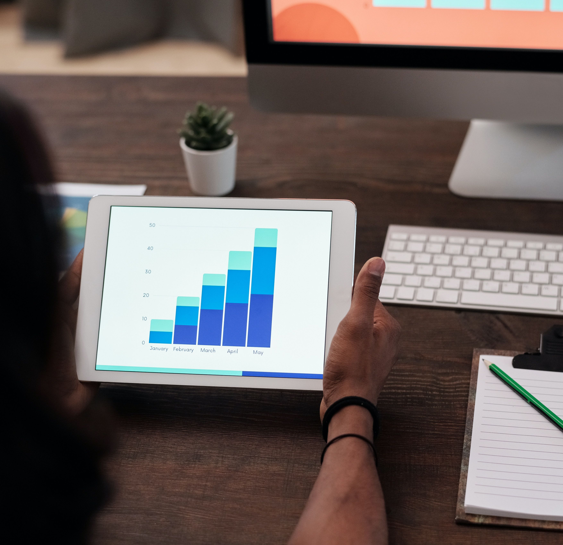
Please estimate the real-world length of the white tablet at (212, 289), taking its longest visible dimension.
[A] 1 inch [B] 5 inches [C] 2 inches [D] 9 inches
[D]

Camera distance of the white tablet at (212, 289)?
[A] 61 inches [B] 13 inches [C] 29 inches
[C]

